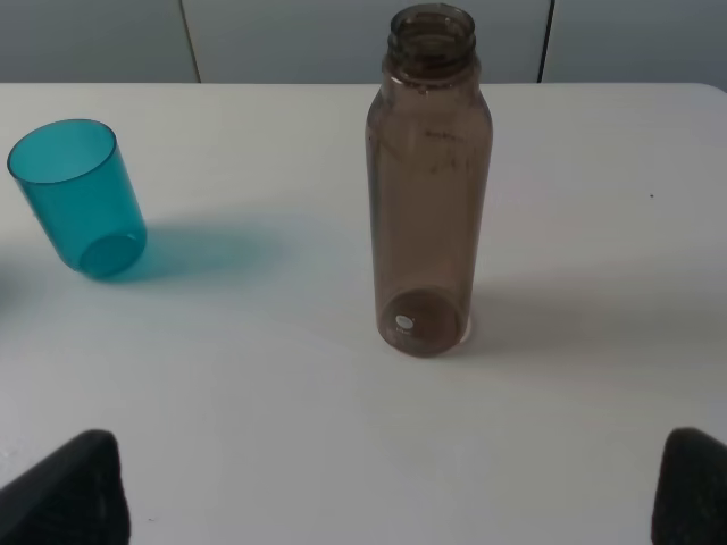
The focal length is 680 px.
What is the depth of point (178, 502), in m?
0.387
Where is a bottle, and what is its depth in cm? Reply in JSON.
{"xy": [429, 122], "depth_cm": 32.0}
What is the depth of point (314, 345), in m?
0.456
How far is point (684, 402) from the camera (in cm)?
42.0
